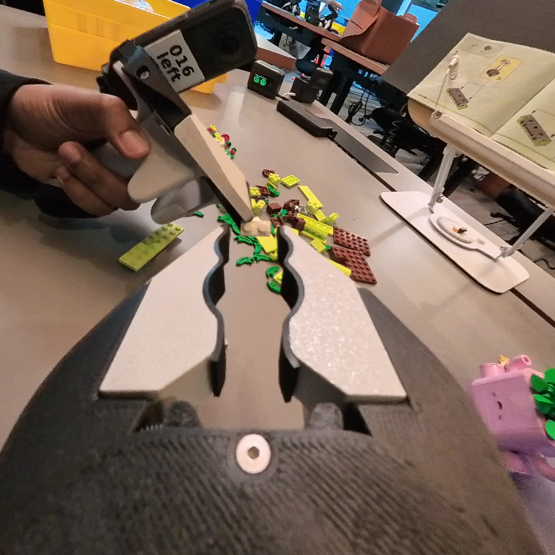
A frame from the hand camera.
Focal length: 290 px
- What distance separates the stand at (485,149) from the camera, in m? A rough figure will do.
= 0.36
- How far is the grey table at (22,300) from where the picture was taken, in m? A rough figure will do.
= 0.17
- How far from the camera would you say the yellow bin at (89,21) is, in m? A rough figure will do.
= 0.37
